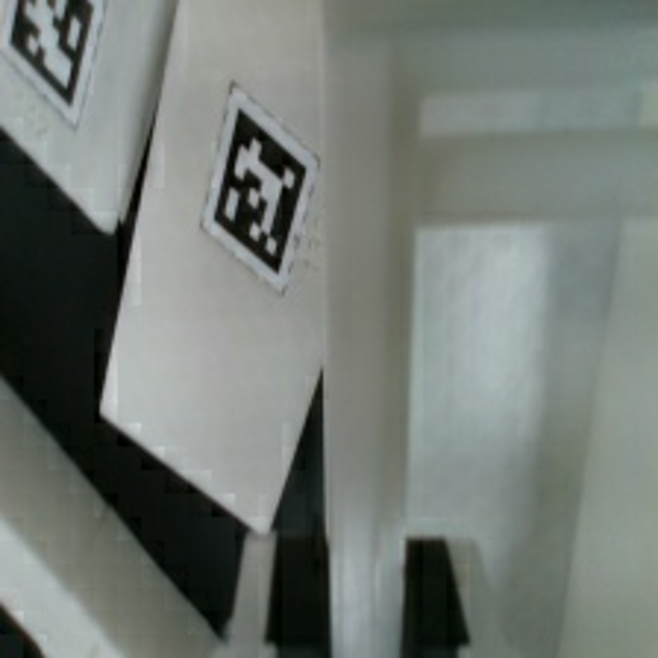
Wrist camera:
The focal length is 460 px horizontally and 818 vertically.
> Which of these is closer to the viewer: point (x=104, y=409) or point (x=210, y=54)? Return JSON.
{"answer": "point (x=210, y=54)"}
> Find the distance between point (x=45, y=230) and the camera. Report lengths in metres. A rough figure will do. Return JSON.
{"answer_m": 0.16}
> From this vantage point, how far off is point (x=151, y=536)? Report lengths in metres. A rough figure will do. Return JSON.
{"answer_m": 0.19}
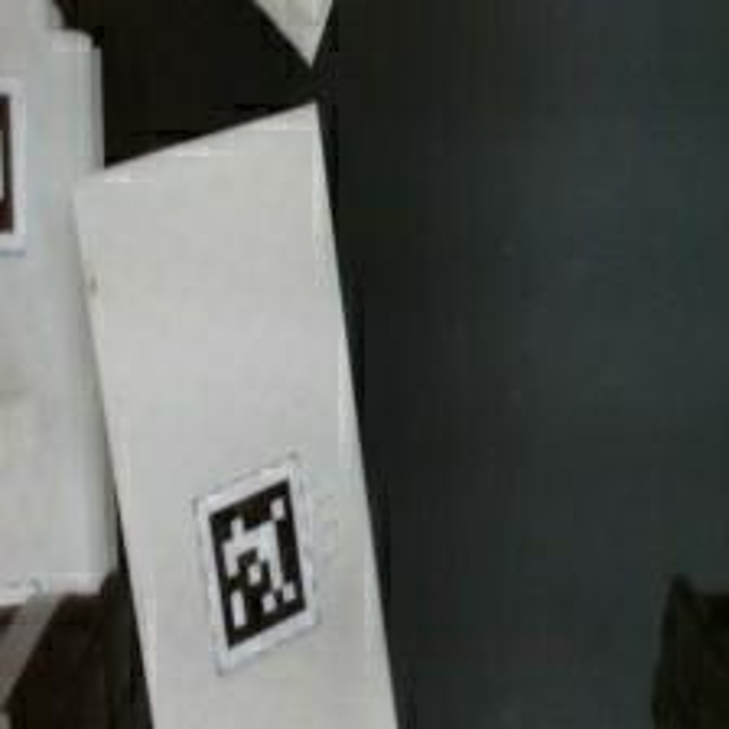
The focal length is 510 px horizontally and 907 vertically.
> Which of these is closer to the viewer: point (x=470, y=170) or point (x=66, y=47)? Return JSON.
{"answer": "point (x=66, y=47)"}
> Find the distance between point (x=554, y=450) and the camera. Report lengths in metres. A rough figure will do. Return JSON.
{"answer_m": 0.18}
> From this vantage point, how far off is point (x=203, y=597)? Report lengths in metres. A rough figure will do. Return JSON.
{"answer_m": 0.13}
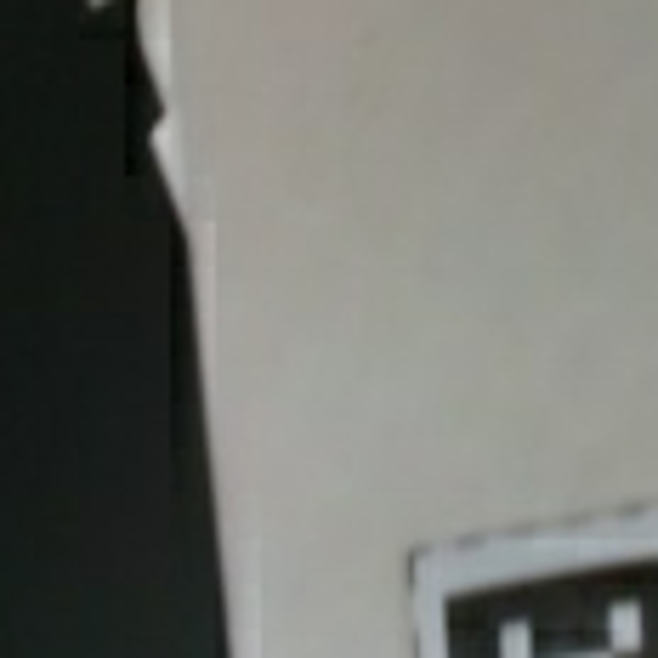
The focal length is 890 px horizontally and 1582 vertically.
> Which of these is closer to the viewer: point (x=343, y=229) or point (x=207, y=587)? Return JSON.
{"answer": "point (x=343, y=229)"}
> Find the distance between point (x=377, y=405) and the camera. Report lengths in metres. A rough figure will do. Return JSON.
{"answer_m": 0.08}
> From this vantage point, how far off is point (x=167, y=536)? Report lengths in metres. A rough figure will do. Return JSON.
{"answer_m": 0.28}
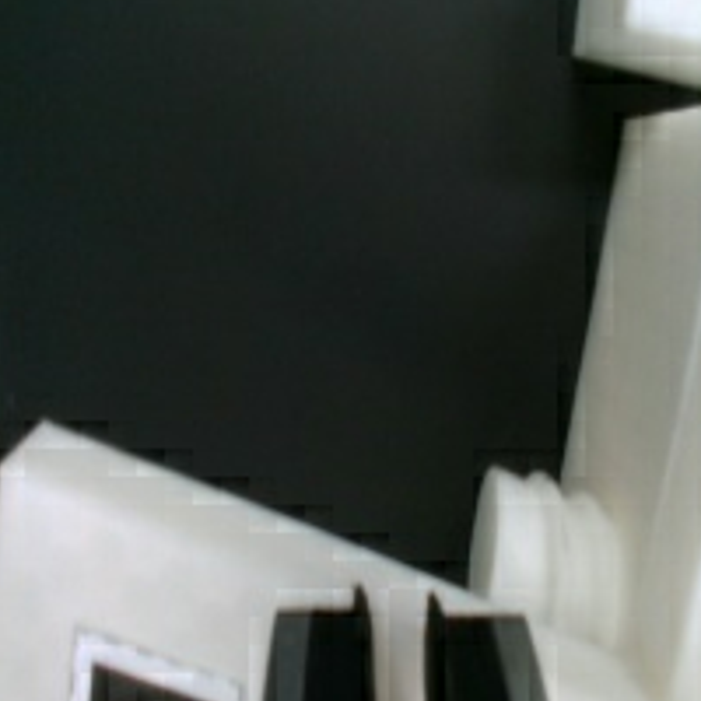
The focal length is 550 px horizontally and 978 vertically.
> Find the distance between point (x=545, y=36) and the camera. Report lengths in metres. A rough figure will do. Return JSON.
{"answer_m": 0.14}
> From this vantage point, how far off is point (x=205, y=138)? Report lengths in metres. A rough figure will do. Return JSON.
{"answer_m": 0.14}
